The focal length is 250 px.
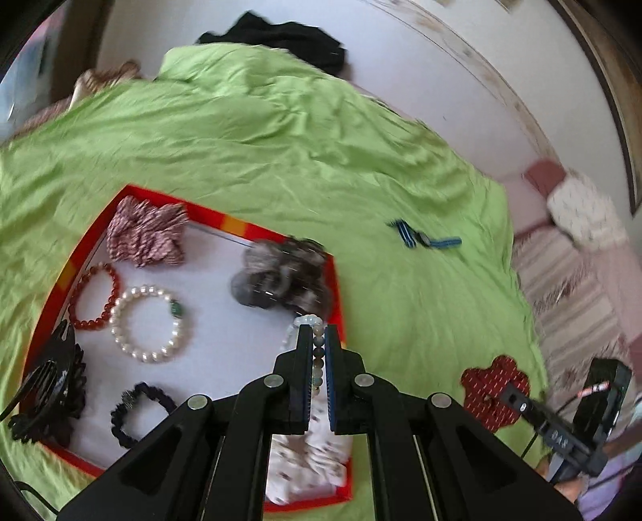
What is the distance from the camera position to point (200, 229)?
247 millimetres

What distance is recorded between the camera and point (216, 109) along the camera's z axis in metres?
0.351

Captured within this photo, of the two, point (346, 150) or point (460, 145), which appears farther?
point (460, 145)

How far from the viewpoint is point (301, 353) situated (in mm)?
94

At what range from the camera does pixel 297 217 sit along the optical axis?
347 mm

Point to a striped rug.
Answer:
(569, 289)

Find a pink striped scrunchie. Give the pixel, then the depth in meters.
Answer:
(146,232), 0.179 meters

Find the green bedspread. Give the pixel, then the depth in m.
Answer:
(280,140), 0.455 m

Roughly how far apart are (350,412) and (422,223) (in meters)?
0.549

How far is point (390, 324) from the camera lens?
30.6cm

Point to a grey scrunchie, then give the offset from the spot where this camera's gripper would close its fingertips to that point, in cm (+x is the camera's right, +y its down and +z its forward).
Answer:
(280, 276), offset (-3.2, -2.7, 7.7)

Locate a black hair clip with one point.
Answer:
(48, 384)

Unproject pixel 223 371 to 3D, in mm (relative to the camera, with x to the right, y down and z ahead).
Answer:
(-77, 83, 175)

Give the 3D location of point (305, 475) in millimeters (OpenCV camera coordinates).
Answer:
(-9, 142, 123)

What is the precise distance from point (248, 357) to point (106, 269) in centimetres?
15.5

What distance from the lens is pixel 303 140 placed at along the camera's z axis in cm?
46.8

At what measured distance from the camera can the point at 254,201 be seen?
32.3 centimetres

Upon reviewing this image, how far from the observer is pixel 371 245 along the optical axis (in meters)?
0.393

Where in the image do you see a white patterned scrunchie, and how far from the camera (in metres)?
[309,461], 0.133 metres

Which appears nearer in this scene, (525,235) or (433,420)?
(433,420)

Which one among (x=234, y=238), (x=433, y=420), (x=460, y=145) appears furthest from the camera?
(x=460, y=145)

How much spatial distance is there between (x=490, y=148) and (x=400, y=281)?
0.829m
